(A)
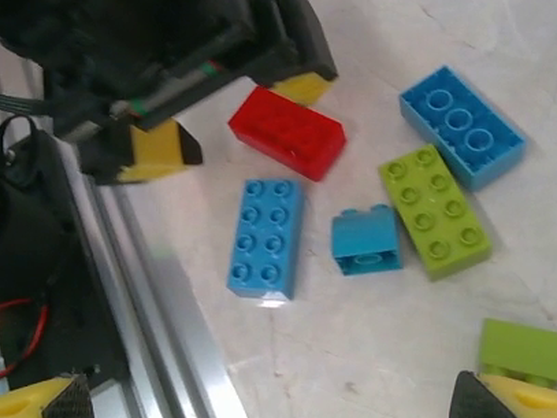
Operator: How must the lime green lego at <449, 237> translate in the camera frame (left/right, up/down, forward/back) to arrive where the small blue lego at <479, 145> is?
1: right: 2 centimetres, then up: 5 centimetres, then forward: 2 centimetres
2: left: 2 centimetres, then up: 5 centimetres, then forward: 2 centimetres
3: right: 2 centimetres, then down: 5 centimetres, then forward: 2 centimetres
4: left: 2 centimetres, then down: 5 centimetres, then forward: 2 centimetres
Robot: 1
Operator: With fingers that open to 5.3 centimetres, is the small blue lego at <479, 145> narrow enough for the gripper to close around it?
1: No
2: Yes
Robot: 2
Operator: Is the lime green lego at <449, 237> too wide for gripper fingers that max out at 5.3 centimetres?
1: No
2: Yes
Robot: 1
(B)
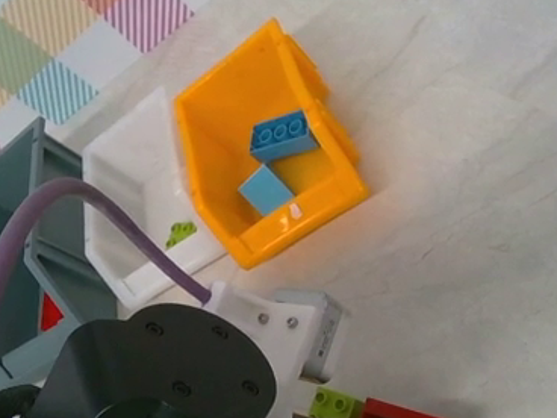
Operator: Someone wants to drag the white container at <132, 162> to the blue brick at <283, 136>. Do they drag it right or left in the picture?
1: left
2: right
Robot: 2
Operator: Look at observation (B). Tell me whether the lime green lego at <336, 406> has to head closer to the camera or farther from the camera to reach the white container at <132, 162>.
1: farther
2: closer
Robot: 1
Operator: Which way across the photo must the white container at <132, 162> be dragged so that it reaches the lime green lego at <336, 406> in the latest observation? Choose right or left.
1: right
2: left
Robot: 1
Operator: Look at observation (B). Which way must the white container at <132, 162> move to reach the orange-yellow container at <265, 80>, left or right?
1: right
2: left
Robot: 1
